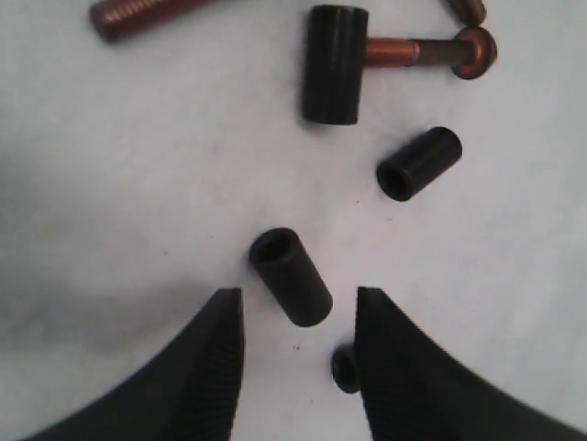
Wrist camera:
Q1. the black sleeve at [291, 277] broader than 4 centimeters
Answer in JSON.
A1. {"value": false}

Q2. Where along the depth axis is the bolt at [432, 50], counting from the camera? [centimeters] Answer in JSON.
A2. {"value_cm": 17.0}

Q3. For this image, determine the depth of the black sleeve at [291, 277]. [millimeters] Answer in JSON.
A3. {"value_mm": 149}

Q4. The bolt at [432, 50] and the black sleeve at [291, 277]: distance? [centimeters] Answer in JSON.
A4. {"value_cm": 9.9}

